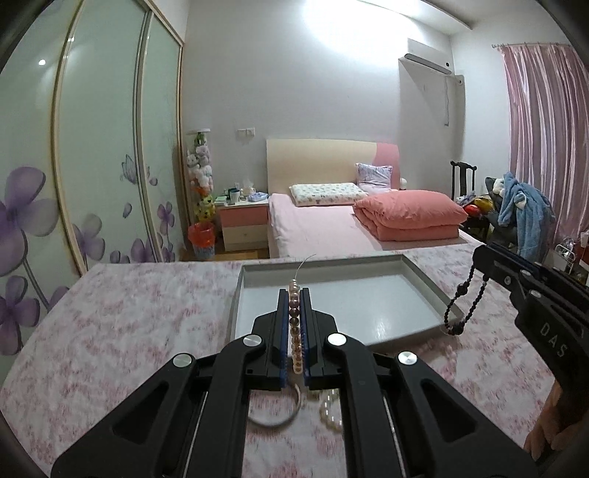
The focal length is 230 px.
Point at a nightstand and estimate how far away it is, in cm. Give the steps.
Pixel: (244, 221)
Edges: (241, 200), (246, 249)
Apparent size = √((246 - 241)² + (249 - 200)²) = 49 px
Actual size ≈ 46.9 cm
Distance from the camera = focal length · actual size / apparent size = 230 · 46.9 / 49 = 220.1 cm
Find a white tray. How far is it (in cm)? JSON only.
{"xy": [381, 301], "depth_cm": 35.1}
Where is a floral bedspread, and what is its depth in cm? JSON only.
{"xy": [125, 319], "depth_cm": 28.8}
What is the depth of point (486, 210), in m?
1.659
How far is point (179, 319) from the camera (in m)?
0.309
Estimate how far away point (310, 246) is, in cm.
125.6
